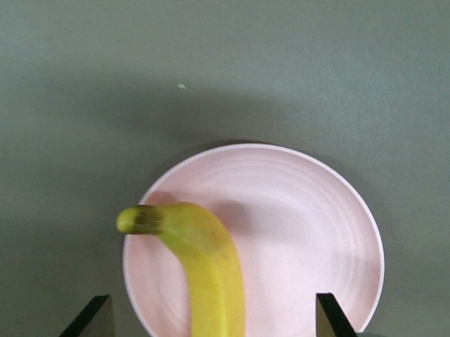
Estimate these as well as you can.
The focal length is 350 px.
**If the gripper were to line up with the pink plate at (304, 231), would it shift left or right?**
right

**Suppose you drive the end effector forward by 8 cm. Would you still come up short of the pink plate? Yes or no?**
yes

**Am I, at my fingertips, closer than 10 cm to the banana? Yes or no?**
yes

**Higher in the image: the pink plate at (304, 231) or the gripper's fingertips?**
the pink plate at (304, 231)

